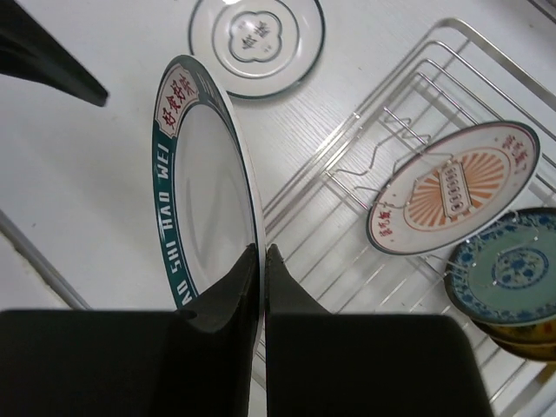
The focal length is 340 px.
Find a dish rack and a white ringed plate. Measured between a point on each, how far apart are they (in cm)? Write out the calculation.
Dish rack: pixel (347, 234), depth ≈ 43.9 cm
White ringed plate: pixel (256, 40), depth ≈ 45.5 cm
Difference in the image plane ≈ 28.6 cm
Depth difference = 45.5 - 43.9 = 1.6 cm
Total distance = √(difference in the image plane² + depth difference²) = √(28.6² + 1.6²) = 28.6 cm
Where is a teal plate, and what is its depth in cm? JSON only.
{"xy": [513, 266], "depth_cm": 36.2}
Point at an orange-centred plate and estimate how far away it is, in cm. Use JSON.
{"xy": [452, 187], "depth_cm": 34.2}
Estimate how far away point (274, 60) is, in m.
0.45
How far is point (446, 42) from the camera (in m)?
0.44
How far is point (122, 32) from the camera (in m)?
0.47
